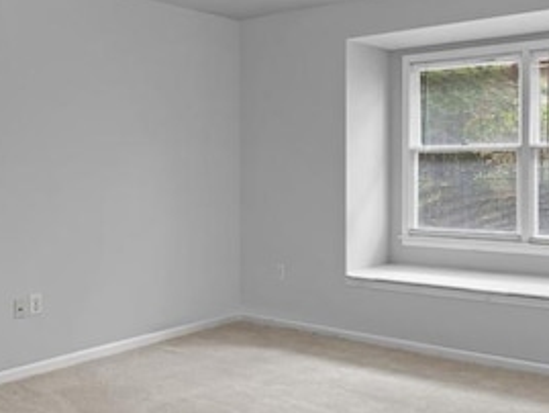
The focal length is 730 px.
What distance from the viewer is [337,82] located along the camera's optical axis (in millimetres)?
5382

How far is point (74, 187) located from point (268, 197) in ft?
5.30

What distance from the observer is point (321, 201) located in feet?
18.1

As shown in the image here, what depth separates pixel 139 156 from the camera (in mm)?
5202

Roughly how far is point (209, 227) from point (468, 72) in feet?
7.65

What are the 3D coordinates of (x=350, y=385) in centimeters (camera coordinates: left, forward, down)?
(-44, 428, 103)

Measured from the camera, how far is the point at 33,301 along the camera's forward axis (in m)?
4.62

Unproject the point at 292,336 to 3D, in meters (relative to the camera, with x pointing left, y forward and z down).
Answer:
(-0.15, 5.47, 0.95)

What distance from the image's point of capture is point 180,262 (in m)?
5.55

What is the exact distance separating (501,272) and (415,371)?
1.20 metres

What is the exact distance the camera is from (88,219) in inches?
193

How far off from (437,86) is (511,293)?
1.87 meters

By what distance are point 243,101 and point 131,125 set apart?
1.14m

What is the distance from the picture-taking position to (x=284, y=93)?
224 inches

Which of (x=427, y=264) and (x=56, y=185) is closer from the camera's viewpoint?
(x=56, y=185)

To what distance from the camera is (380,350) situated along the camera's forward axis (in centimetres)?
504

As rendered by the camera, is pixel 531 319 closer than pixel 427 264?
Yes

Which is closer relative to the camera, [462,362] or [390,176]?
[462,362]

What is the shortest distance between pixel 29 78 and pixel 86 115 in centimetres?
46

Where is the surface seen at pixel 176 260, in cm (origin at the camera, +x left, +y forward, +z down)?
(72, 552, 40)

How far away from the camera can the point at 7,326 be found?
4501 mm
